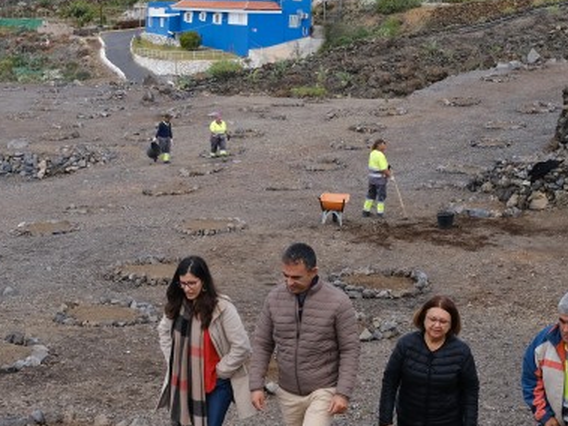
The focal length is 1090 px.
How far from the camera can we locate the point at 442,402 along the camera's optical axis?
7.67m

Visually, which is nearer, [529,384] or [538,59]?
[529,384]

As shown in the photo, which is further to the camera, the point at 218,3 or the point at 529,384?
the point at 218,3

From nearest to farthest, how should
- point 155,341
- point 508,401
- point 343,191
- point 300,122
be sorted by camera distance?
point 508,401, point 155,341, point 343,191, point 300,122

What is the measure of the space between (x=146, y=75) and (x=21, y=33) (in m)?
16.9

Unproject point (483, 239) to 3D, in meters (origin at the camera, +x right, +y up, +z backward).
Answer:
(3.77, -0.51, -21.23)

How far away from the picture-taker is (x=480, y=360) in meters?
13.9

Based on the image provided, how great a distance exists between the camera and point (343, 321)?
771cm

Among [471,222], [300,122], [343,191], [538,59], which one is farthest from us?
[538,59]

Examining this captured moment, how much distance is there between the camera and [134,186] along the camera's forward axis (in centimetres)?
2894

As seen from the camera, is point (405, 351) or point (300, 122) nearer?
point (405, 351)

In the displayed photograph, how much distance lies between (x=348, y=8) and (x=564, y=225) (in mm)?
49277

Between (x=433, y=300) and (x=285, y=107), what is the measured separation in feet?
115

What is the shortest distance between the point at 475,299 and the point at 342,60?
3465cm

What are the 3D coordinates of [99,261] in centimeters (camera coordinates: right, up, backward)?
(-340, -90, -1998)

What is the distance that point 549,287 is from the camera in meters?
17.7

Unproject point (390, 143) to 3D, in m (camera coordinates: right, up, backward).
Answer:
(3.15, 2.06, -33.24)

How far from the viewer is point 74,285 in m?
18.3

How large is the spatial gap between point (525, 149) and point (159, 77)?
3049 cm

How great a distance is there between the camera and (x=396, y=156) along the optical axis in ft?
102

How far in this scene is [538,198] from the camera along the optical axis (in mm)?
23689

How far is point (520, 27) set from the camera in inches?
2031

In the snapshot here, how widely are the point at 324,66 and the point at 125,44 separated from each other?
901 inches
